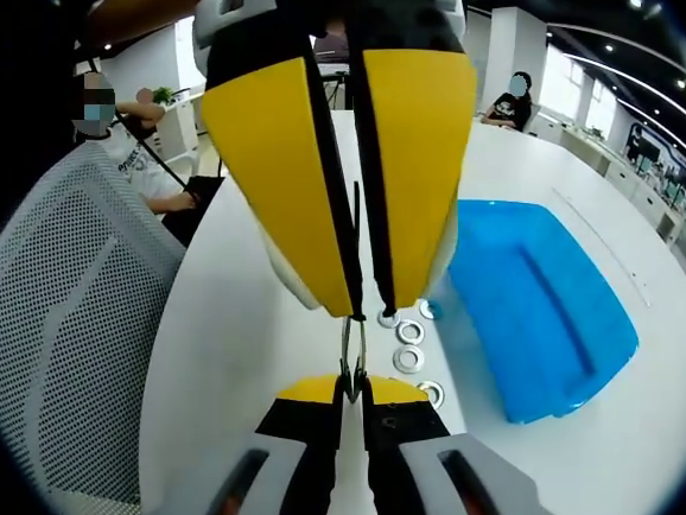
The depth offset of the point at [559, 157] relative to the point at [401, 379] is 40.5 cm.
The point at [567, 245] lies at a distance from the point at [189, 150] of about 365.4 cm.
In this image, the depth of the point at [469, 417] is roughly 11.3 cm.
The camera is separated from the point at [189, 150] by 266.1 cm.
The 3D distance between the point at [558, 235] and the point at [401, 379] comes to 19.1 cm.
The estimated depth of the point at [307, 357] from the camera is 14.6 cm.
